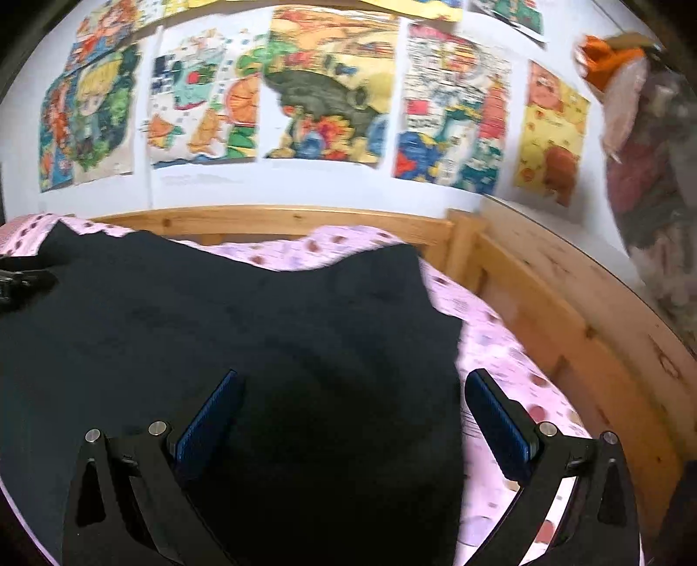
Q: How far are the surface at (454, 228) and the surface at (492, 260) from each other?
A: Roughly 11.0 centimetres
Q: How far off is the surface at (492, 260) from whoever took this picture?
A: Roughly 45.7 centimetres
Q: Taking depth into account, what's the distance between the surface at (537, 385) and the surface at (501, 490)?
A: Roughly 10.0 centimetres
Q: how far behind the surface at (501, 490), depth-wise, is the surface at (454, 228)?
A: Roughly 41.1 centimetres
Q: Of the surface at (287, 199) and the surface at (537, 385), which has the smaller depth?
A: The surface at (537, 385)
